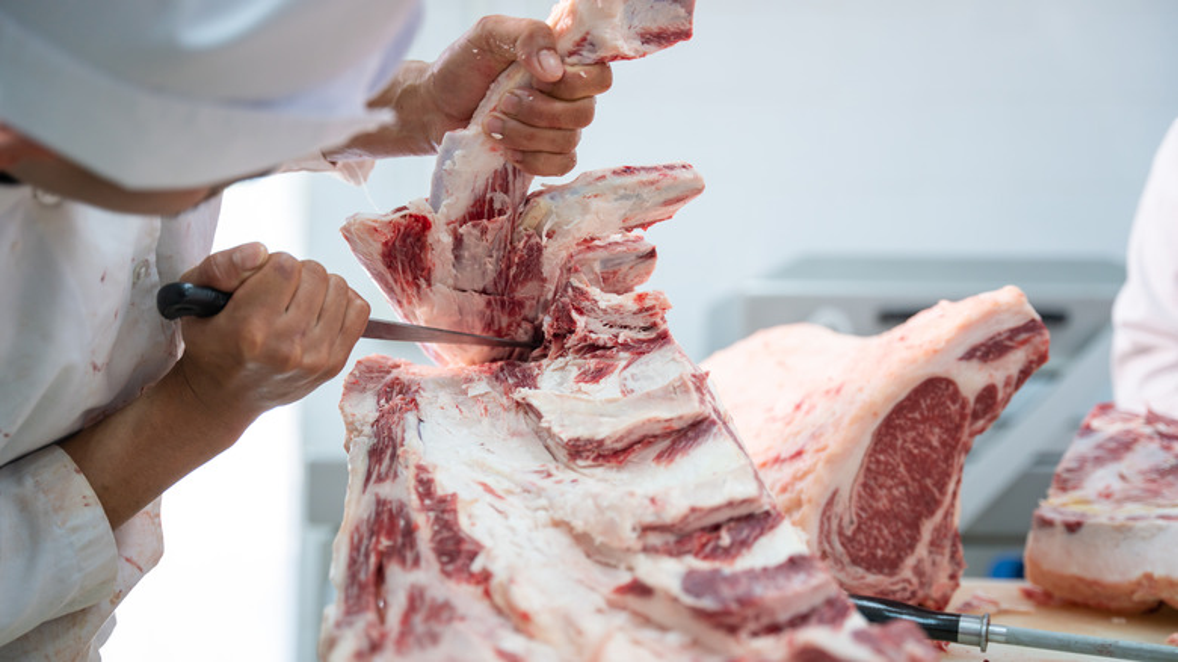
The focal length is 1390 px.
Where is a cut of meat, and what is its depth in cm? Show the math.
Pixel: (567, 473)
Opposite edges: (349, 238), (915, 659)
Size in the image = √((915 − 349)² + (659 − 238)²) = 705 px
Physical size ≈ 43.0 cm
Distance = focal length × physical size ÷ size in the image = 1390 × 43.0 ÷ 705 = 84.8 cm
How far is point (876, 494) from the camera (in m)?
1.110
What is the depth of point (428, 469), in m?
0.882
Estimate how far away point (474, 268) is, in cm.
105.7
